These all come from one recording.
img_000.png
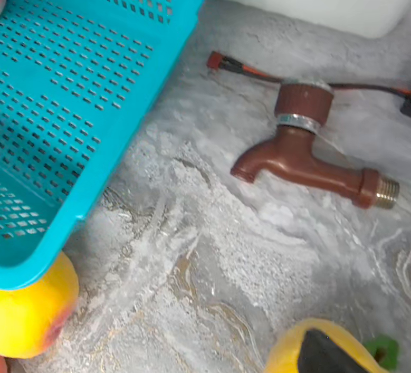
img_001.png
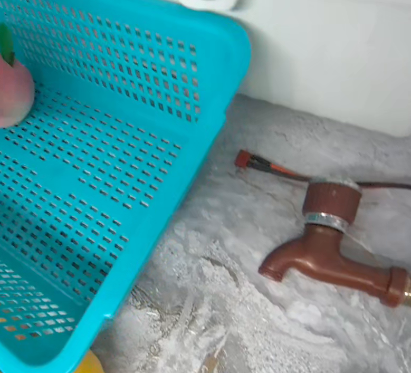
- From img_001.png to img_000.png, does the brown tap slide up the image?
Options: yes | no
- yes
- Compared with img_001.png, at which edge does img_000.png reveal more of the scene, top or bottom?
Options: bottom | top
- bottom
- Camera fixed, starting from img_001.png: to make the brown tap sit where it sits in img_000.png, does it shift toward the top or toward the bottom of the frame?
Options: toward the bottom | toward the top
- toward the top
